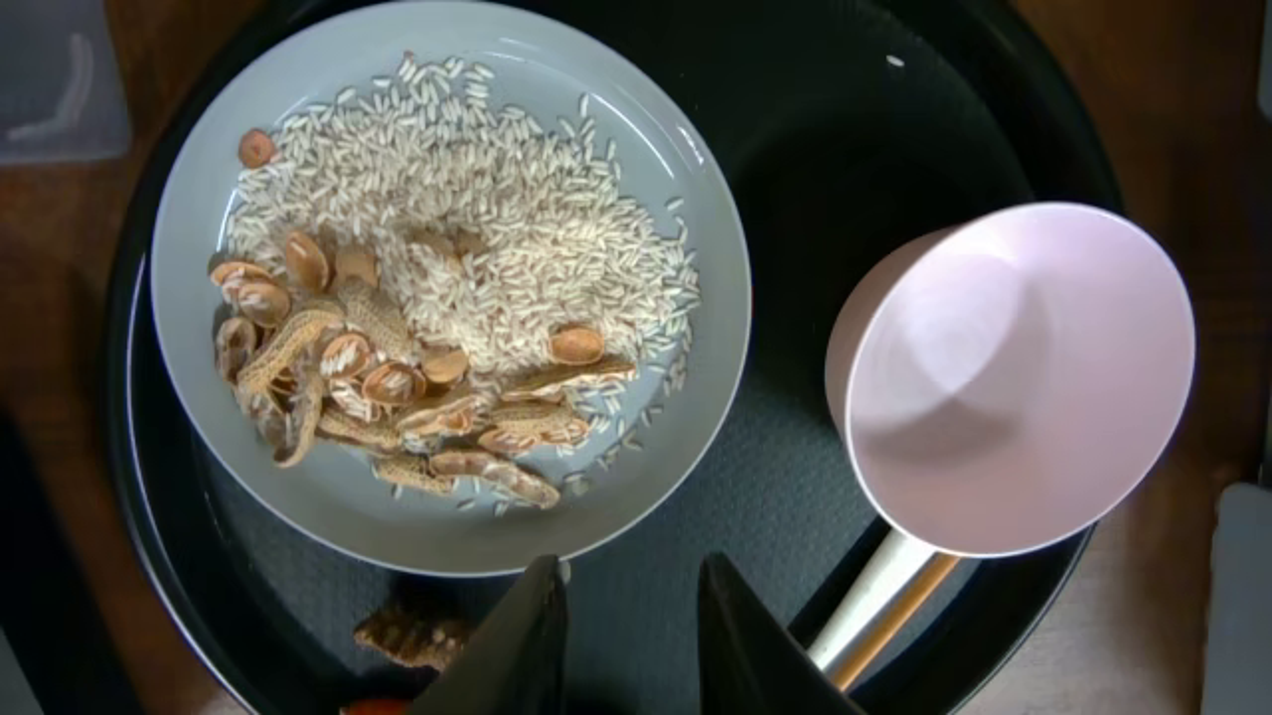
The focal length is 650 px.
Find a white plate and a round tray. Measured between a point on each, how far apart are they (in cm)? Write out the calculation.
White plate: at (422, 537), depth ≈ 23.5 cm
Round tray: at (885, 112), depth ≈ 22.6 cm
Gap across the image ≈ 22.5 cm
Depth gap = 23.5 - 22.6 = 0.9 cm
Total distance = √(gap across the image² + depth gap²) = √(22.5² + 0.9²) = 22.5 cm
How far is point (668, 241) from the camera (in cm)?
22.5
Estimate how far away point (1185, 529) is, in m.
0.29
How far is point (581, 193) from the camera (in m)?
0.21
